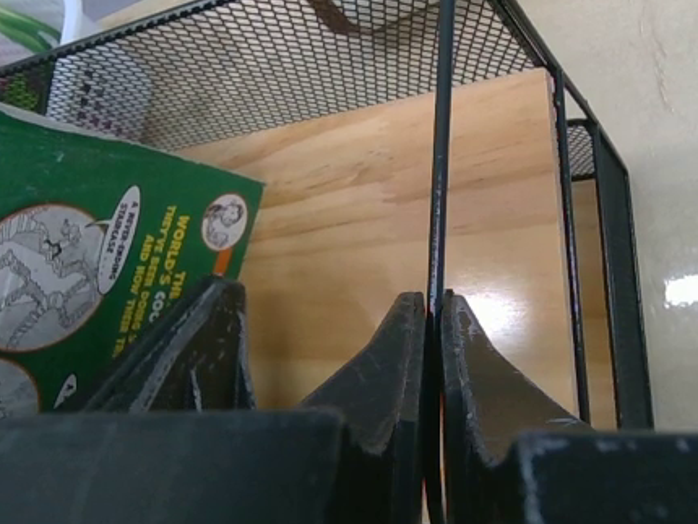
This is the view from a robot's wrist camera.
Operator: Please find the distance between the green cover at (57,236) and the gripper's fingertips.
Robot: 118 millimeters
